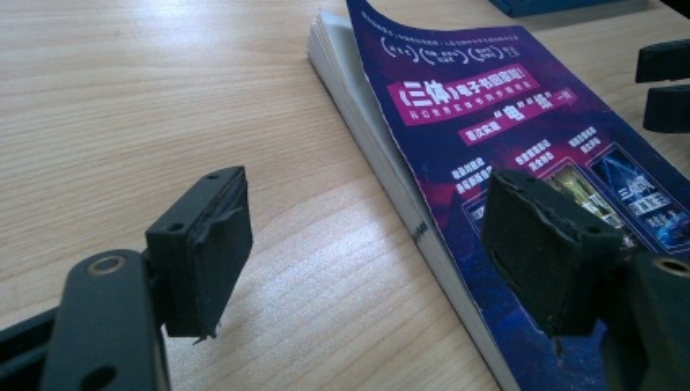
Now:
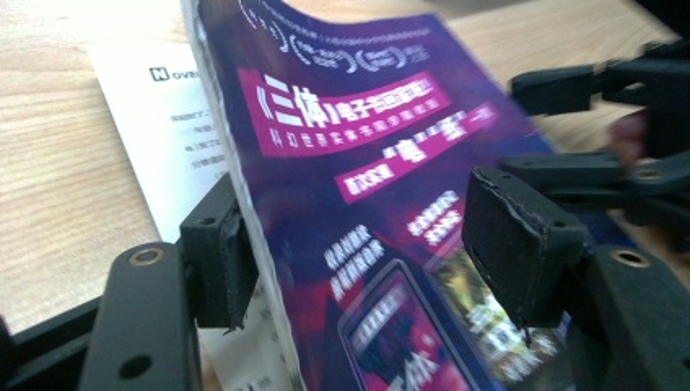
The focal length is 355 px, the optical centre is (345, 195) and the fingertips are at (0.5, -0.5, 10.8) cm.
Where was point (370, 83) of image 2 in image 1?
[480, 70]
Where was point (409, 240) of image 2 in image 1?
[516, 167]
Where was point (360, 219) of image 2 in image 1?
[477, 154]
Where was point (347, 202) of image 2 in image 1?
[467, 145]
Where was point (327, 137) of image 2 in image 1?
[450, 108]
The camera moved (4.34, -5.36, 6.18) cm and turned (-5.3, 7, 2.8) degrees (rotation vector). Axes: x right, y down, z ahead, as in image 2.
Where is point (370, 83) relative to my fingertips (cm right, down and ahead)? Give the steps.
Same point in image 1: (480, 70)
Lens distortion: small
With the camera's turn undone = (480, 70) rotated by (5.3, -7, -2.8) degrees = (429, 32)
Parallax in x = 429 - 370 = 59 px
Pixels from centre = 429 - 345 = 84 px
Depth = (focal length * move right - pixels from centre * move ahead) / parallax = (355 * 4.34 - 84 * 6.18) / 59 = (1540.7 - 519.12) / 59 = 1021.58 / 59 = 17.3 cm
Right of the camera = (x - centre x) * depth / focal length = (370 - 345) * 17.3 / 355 = 1.2 cm
Down from the camera = (y - centre y) * depth / focal length = (83 - 195) * 17.3 / 355 = -5.5 cm
From the fingertips = (right, down, depth) - fingertips = (1.2, -5.5, 17.3) - (0.5, -0.5, 10.8) = (0.7, -5.0, 6.5) cm
Would the fingertips close on that exact spot? no
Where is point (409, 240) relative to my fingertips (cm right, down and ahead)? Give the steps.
Same point in image 1: (516, 167)
Lens distortion: small
With the camera's turn undone = (516, 167) rotated by (5.3, -7, -2.8) degrees = (465, 129)
Parallax in y = 129 - 240 = -111 px
Pixels from centre = 129 - 195 = -66 px
Depth = (focal length * move down - pixels from centre * move ahead) / parallax = (355 * (-5.36) - (-66) * 6.18) / (-111) = (-1902.8 - (-407.88)) / (-111) = -1494.92 / (-111) = 13.5 cm
Right of the camera = (x - centre x) * depth / focal length = (409 - 345) * 13.5 / 355 = 2.4 cm
Down from the camera = (y - centre y) * depth / focal length = (240 - 195) * 13.5 / 355 = 1.7 cm
From the fingertips = (right, down, depth) - fingertips = (2.4, 1.7, 13.5) - (0.5, -0.5, 10.8) = (1.9, 2.2, 2.7) cm
Would the fingertips close on that exact spot? no
